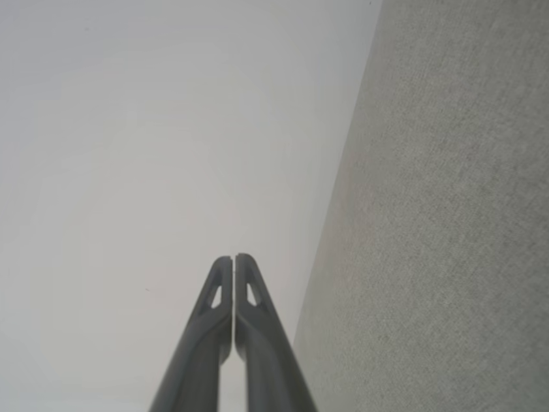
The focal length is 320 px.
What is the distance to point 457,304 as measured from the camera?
19.4 cm

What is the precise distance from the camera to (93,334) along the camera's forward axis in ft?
2.089

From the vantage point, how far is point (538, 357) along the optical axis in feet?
0.488

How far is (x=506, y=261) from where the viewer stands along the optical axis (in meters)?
0.165

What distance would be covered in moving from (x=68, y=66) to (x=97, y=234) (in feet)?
0.929

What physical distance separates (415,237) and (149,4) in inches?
18.05

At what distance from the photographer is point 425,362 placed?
218mm

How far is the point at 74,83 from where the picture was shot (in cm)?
44.5

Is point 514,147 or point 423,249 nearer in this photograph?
point 514,147

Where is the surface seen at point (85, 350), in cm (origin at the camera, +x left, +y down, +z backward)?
(41.1, 31.8, -64.8)

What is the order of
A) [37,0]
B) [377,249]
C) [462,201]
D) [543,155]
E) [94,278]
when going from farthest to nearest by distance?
[94,278], [37,0], [377,249], [462,201], [543,155]

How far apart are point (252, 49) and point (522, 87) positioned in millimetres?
398

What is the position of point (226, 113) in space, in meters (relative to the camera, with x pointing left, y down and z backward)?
(0.077, -0.149, -0.513)

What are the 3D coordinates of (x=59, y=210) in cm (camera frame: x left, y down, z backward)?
(37.3, 0.8, -51.4)

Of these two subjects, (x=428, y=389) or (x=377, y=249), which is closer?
(x=428, y=389)

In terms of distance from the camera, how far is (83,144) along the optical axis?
0.484 m

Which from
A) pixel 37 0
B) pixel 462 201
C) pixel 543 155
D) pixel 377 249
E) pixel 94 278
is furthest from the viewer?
pixel 94 278

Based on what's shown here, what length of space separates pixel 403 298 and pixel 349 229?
0.384 ft

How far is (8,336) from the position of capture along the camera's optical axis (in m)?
0.592

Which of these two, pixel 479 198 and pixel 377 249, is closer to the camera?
pixel 479 198

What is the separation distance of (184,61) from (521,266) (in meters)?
0.468

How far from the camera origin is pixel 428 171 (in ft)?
0.738

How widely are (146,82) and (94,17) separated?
0.358 feet
